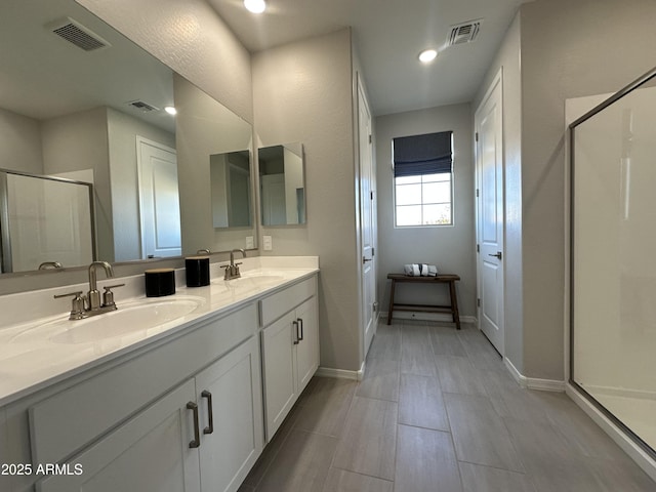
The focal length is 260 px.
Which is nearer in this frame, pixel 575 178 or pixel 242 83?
pixel 575 178

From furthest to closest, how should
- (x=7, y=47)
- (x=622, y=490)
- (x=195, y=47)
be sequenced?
(x=195, y=47) → (x=622, y=490) → (x=7, y=47)

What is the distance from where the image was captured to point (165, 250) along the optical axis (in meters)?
1.36

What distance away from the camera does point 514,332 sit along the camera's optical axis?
1.96 meters

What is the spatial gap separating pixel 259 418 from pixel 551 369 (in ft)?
6.33

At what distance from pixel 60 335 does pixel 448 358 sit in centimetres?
249

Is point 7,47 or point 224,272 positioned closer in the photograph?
point 7,47

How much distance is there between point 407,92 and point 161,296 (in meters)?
2.98

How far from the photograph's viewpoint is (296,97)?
2000 mm

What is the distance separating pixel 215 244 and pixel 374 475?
4.97 feet

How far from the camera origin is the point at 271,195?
2088 mm

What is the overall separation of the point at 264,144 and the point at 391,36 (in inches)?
50.0

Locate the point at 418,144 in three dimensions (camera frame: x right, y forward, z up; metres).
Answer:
(1.13, 3.25, 1.27)

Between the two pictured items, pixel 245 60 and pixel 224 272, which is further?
pixel 245 60

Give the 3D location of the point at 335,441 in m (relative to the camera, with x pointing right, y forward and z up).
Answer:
(0.04, 1.38, -1.03)

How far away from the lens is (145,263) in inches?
49.1

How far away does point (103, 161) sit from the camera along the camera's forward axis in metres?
1.07

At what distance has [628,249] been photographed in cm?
150

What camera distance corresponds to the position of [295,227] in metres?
2.05

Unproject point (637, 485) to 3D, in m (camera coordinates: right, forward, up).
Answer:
(1.30, 1.10, -1.01)

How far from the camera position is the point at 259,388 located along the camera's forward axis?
1182 mm

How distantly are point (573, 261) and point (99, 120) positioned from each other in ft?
8.91

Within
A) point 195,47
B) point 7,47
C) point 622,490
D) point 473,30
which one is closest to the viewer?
point 7,47
